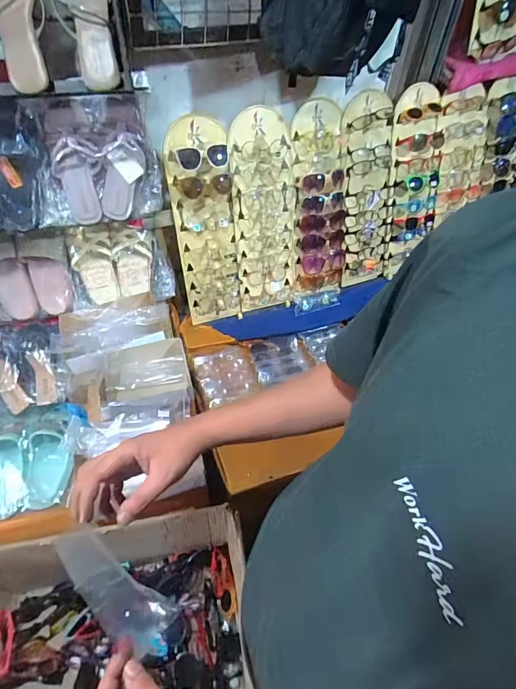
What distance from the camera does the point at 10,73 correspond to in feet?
2.102

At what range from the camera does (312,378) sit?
0.515 metres

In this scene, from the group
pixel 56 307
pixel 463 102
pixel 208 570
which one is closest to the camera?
pixel 208 570

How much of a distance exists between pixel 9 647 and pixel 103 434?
18.63 inches

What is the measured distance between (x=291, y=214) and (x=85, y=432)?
0.746 metres

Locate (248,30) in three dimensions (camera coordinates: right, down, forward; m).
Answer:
(-0.022, -0.714, 0.876)

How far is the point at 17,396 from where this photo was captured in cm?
88.7

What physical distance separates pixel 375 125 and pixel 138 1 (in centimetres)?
62.3

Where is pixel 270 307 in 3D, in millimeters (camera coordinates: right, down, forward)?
(40, -115, 1197)

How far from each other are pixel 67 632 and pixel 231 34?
1337 mm

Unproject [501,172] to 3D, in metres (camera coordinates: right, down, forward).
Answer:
(0.771, -0.544, 1.217)

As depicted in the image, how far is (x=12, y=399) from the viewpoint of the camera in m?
0.884

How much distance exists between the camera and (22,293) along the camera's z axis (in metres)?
0.948

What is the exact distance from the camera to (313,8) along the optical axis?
2.549 feet

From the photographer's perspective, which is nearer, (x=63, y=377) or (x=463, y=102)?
(x=63, y=377)

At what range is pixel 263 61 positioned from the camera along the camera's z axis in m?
1.023

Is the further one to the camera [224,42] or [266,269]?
[266,269]

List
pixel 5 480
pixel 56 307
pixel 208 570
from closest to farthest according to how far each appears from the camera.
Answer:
1. pixel 5 480
2. pixel 208 570
3. pixel 56 307

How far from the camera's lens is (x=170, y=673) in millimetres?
740

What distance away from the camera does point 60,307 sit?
986mm

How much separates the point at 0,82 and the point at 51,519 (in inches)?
30.51

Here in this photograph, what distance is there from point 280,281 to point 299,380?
68.3 cm

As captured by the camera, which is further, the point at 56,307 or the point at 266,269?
the point at 266,269
